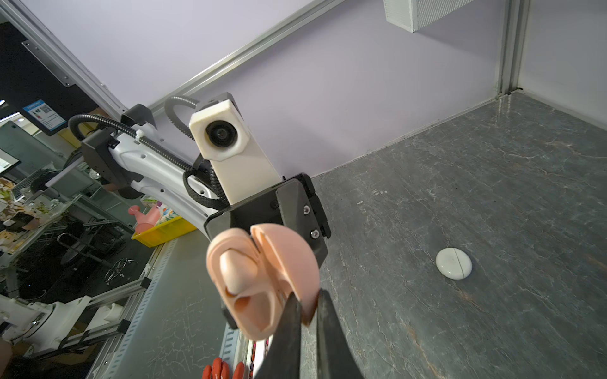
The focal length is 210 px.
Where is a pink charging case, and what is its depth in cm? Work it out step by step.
Position in the image: (262, 266)
Endpoints: (219, 293), (316, 261)
Apparent size = sqrt((316 - 219)^2 + (293 - 261)^2) = 102 px
True size: about 4.1 cm
Depth = focal length * true size / apparent size = 210 * 4.1 / 102 = 8.4 cm
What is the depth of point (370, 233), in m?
0.480
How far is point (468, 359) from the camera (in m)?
0.288
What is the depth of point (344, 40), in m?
0.532
